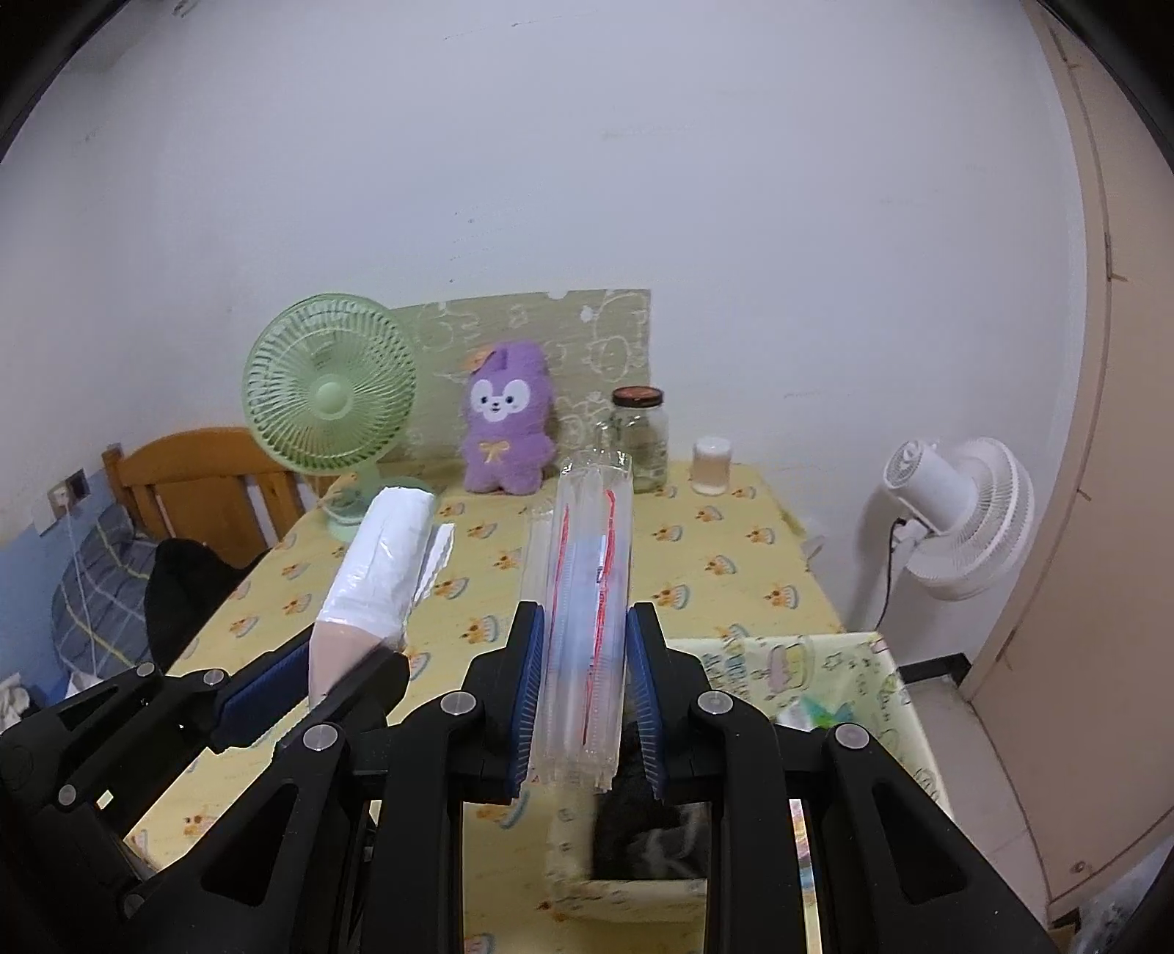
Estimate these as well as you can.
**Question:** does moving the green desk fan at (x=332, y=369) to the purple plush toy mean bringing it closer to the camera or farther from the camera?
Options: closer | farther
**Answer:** farther

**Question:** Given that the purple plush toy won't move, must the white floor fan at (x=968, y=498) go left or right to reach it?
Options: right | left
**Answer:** left

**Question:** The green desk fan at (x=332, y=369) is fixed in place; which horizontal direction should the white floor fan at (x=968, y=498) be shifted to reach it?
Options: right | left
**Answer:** left

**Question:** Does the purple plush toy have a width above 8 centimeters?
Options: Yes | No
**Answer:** Yes

